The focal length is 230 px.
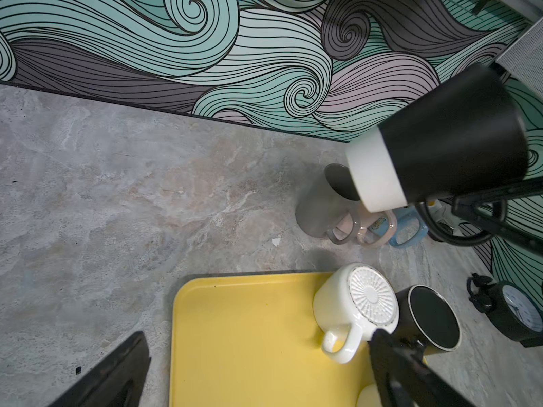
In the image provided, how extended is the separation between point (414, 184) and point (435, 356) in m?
0.368

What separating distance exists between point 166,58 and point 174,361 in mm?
512

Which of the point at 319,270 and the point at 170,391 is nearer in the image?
the point at 170,391

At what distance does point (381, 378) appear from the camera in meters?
0.086

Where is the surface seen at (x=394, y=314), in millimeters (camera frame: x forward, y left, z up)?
(305, -160, -136)

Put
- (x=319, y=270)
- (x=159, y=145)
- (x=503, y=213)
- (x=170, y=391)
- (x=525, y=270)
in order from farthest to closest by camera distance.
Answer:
(x=525, y=270)
(x=159, y=145)
(x=319, y=270)
(x=170, y=391)
(x=503, y=213)

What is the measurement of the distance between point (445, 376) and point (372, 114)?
2.003 feet

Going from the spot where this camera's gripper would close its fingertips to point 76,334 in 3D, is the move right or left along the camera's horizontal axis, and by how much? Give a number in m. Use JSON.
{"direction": "left", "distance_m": 0.215}

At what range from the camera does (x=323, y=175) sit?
15.33 inches

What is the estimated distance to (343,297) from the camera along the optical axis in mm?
294

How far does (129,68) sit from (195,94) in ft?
0.455

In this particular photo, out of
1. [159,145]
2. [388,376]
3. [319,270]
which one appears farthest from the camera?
[159,145]

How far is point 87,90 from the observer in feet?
1.537

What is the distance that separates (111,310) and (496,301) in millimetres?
701

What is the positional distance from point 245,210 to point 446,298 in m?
0.448

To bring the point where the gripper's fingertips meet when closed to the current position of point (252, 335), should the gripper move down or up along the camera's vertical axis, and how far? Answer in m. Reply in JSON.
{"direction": "down", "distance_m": 0.115}

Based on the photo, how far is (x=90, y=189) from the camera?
1.131 ft

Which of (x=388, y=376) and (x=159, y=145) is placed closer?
(x=388, y=376)

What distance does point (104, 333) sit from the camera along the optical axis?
0.252m

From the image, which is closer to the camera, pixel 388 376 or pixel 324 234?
pixel 388 376

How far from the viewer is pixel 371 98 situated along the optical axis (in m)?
0.672

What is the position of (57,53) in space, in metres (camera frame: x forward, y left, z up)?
(0.414, 0.404, 0.265)

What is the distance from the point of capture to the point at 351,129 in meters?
0.734

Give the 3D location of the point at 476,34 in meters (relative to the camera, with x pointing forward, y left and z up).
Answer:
(0.594, -0.493, 0.382)

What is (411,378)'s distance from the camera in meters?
0.070

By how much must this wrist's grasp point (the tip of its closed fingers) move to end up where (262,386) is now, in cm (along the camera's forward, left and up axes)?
(18.6, 0.6, -15.9)

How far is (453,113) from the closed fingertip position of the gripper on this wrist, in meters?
0.191
